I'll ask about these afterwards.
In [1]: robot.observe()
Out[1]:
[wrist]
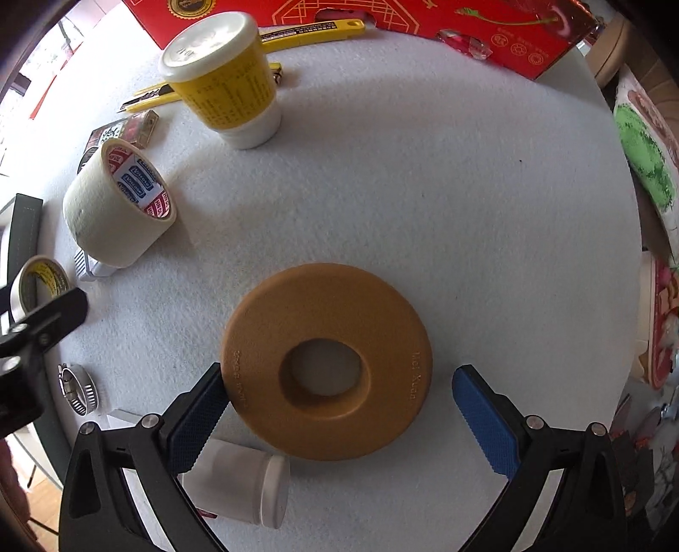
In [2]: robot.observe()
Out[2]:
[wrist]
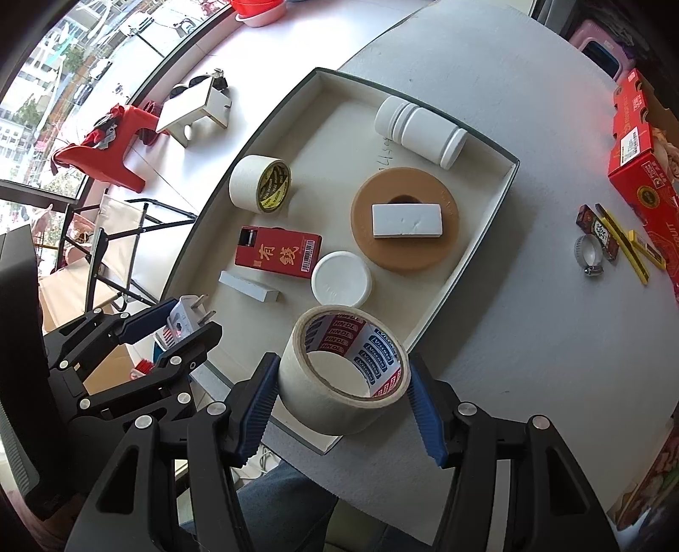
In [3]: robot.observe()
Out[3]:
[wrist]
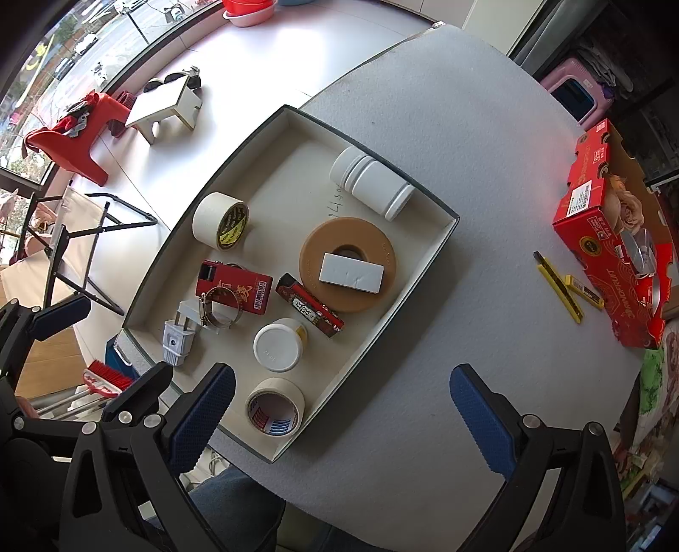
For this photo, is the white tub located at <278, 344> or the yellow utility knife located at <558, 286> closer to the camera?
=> The white tub.
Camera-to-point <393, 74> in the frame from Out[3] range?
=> 24.5 centimetres.
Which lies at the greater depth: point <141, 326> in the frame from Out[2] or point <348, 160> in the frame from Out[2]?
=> Point <348, 160> in the frame from Out[2].
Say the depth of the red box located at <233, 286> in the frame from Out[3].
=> 20.3 centimetres.
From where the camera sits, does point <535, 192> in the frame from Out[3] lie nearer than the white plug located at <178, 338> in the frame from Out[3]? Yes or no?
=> No.
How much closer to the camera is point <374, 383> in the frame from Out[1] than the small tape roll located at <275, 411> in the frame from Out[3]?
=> 11.1 centimetres.
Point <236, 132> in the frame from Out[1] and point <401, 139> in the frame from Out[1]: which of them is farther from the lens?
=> Point <401, 139> in the frame from Out[1].
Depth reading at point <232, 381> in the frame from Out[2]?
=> 19.5 centimetres.
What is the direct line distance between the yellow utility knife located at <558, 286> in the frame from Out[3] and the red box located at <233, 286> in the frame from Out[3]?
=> 34.7 centimetres.
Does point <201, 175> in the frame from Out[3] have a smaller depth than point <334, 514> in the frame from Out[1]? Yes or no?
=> No.
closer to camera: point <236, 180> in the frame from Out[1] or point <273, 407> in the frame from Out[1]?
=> Point <273, 407> in the frame from Out[1].
